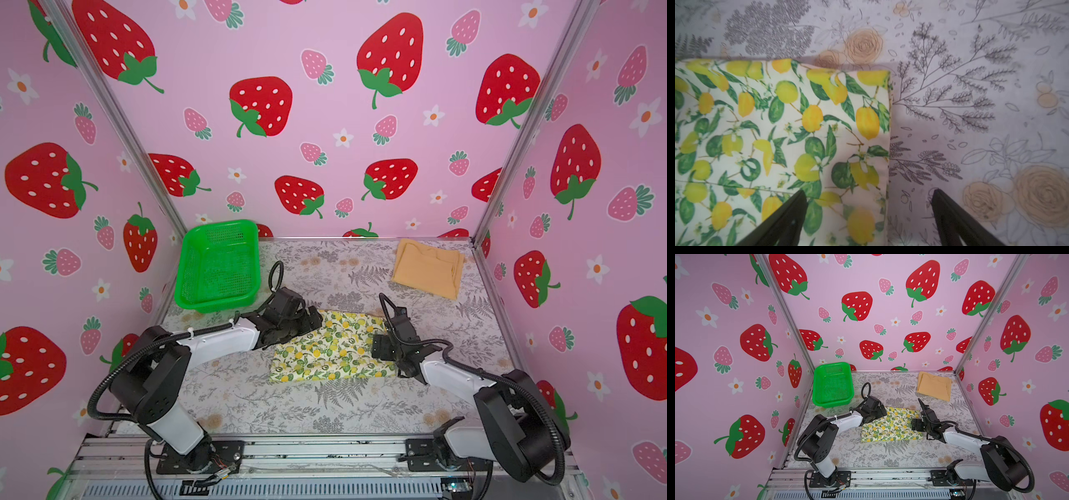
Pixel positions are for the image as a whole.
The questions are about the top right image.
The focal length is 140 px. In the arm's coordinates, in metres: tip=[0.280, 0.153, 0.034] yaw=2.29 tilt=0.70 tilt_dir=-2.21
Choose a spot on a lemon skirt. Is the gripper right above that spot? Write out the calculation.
Lemon skirt: at (781, 128)
Where the gripper would land: (875, 190)
Error right in the picture: about -0.088 m
Error up in the picture: about 0.049 m
Picture right, in the arm's axes = (cos(yaw), sin(yaw)) = (cos(2.29), sin(2.29)) = (-0.659, 0.752)
Picture up, in the arm's axes = (-sin(yaw), cos(yaw)) = (-0.752, -0.659)
Move = error right * picture right + error up * picture up = -0.088 * (-0.659, 0.752) + 0.049 * (-0.752, -0.659) = (0.021, -0.098) m
Goal = tip + move = (0.280, 0.153) + (0.021, -0.098) = (0.301, 0.055) m
Distance to move = sqrt(0.021^2 + (-0.098)^2) = 0.100 m
Lined up (within 0.02 m)? 0.100 >= 0.02, so no
